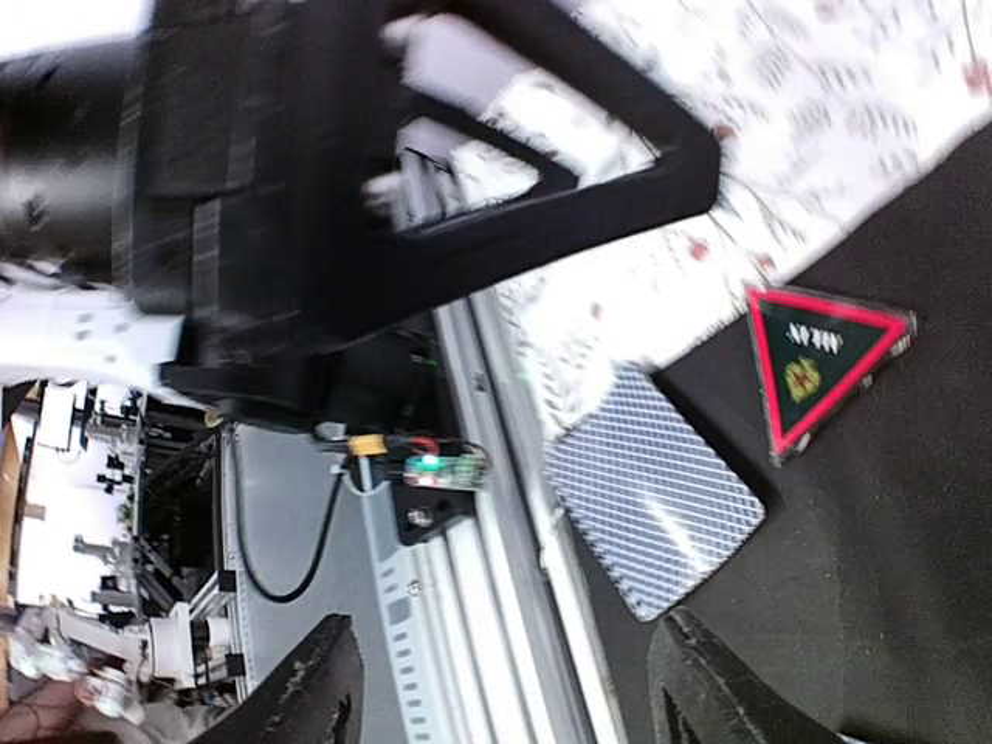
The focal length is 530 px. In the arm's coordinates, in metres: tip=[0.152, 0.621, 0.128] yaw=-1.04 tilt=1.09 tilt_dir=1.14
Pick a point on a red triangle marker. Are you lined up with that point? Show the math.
Red triangle marker: at (822, 344)
Where the gripper would land if lowered straight down: (736, 588)
Error right in the picture: about 0.047 m
Error up in the picture: about 0.074 m
Picture right, in the arm's axes = (cos(yaw), sin(yaw)) = (cos(-1.04), sin(-1.04)) = (0.506, -0.862)
Picture up, in the arm's axes = (-sin(yaw), cos(yaw)) = (0.862, 0.506)
Move = error right * picture right + error up * picture up = 0.047 * (0.506, -0.862) + 0.074 * (0.862, 0.506) = (0.088, -0.003) m
Goal = tip + move = (0.152, 0.621) + (0.088, -0.003) = (0.240, 0.618) m
Length of the move = sqrt(0.088^2 + (-0.003)^2) = 0.088 m
Lined up (within 0.02 m)? 0.088 >= 0.02, so no
